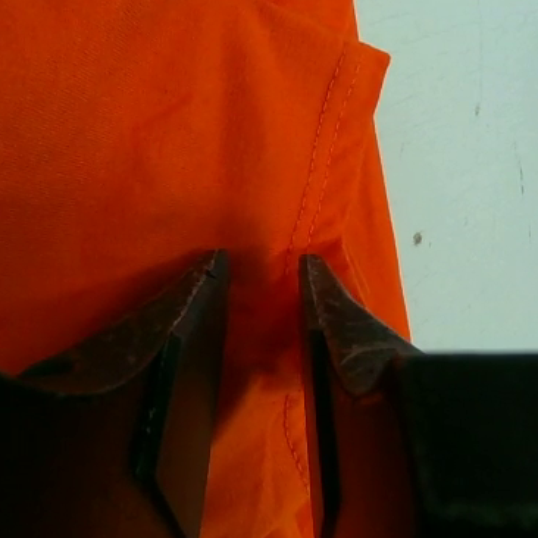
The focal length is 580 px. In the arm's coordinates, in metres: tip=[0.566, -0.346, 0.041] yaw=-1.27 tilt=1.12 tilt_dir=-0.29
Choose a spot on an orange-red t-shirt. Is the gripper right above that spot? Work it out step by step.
Orange-red t-shirt: at (97, 77)
Where the gripper would land: (258, 265)
Gap right in the picture ≈ -0.045 m
Gap up in the picture ≈ 0.042 m
Picture right, in the arm's axes = (cos(yaw), sin(yaw)) = (cos(-1.27), sin(-1.27)) = (0.296, -0.955)
Picture up, in the arm's axes = (-sin(yaw), cos(yaw)) = (0.955, 0.296)
Move = gap right × picture right + gap up × picture up = -0.045 × (0.296, -0.955) + 0.042 × (0.955, 0.296) = (0.027, 0.055) m
Target = tip + move = (0.566, -0.346) + (0.027, 0.055) = (0.593, -0.291) m
Length of the move = √(0.027² + 0.055²) = 0.061 m
Lined up (within 0.02 m)? 0.061 ≥ 0.02, so no
